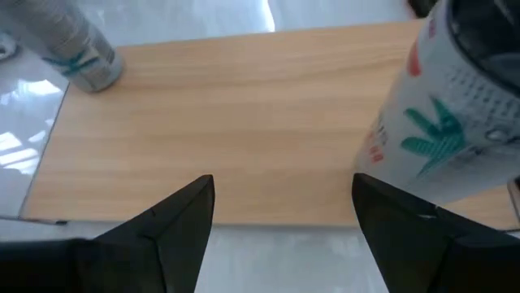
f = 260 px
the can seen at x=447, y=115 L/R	right
